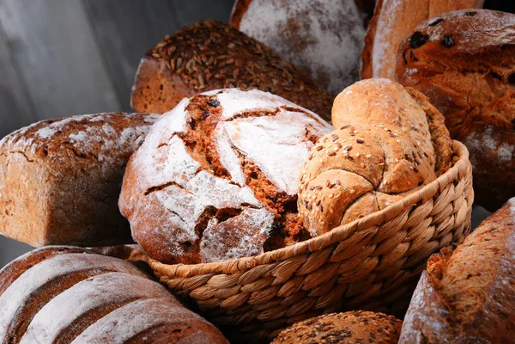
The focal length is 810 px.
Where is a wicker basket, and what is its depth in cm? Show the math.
Position in the image: (332, 262)
Edge pixels: (201, 311), (471, 208)
Apparent size = sqrt((471 - 201)^2 + (311 - 208)^2) = 289 px
Real size ≈ 24.9 cm
Distance from the camera = focal length * real size / apparent size = 810 * 24.9 / 289 = 69.8 cm
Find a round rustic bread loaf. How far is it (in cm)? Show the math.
Position in the image: (219, 176)
Edge pixels: (135, 238), (312, 113)
Apparent size = sqrt((312 - 135)^2 + (238 - 113)^2) = 217 px
Real size ≈ 20.8 cm
Distance from the camera = focal length * real size / apparent size = 810 * 20.8 / 217 = 77.6 cm
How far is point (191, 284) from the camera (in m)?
0.731
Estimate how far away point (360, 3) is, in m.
1.105
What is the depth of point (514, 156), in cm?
82.7
